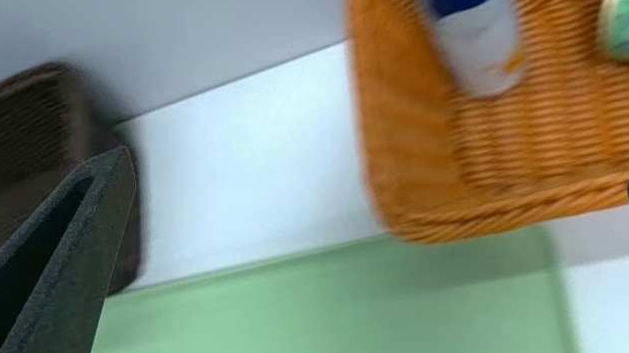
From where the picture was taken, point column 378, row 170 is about 368 mm away.
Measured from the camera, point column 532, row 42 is 438 mm away.
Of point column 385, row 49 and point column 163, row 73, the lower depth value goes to point column 385, row 49.
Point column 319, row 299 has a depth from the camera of 453 mm.
